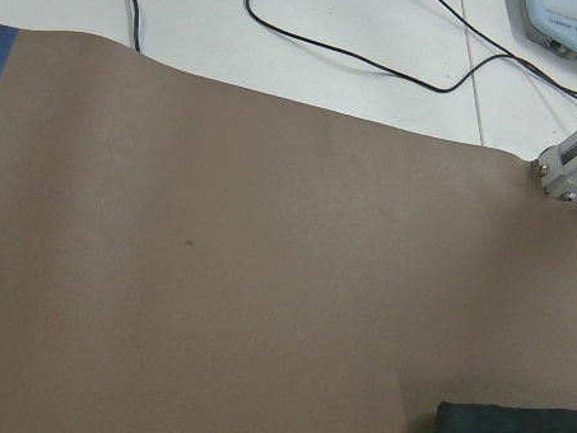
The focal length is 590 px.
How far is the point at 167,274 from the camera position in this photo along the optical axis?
0.312 meters

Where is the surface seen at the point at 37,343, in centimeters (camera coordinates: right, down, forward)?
(-11.4, 5.8, 27.8)

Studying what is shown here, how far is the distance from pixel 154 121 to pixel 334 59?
0.274 m

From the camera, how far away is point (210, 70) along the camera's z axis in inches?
20.54

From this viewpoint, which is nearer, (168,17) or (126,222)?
(126,222)

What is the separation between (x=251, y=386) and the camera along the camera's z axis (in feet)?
0.982

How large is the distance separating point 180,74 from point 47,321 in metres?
0.170

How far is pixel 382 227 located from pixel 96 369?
0.184 metres

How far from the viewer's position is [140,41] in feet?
1.682

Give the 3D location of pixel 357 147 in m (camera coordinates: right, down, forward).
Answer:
(0.046, -0.046, 0.393)

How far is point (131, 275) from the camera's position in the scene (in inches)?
12.05

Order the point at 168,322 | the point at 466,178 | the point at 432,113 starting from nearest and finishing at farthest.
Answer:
the point at 168,322 < the point at 466,178 < the point at 432,113

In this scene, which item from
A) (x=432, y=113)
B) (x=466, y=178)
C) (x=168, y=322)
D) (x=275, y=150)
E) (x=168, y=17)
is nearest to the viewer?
(x=168, y=322)

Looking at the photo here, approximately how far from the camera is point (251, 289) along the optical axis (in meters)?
0.323

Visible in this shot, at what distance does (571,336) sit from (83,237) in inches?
11.94

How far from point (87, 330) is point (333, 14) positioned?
434 mm

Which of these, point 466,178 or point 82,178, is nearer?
point 82,178

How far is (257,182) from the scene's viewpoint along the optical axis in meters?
0.355

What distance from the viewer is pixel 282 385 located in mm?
304

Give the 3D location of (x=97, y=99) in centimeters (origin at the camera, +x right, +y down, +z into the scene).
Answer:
(-11.0, -6.7, 34.5)

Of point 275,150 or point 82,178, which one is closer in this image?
point 82,178

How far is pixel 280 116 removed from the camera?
383mm

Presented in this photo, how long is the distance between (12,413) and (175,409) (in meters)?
0.069
